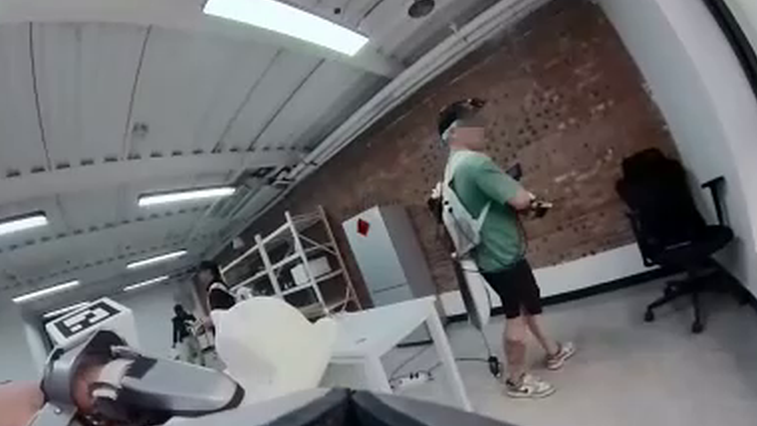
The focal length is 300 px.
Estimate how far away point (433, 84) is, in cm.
278.2
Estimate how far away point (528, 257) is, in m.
2.552
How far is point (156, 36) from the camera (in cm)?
152.2
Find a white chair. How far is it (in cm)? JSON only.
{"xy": [267, 341], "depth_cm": 19.4}
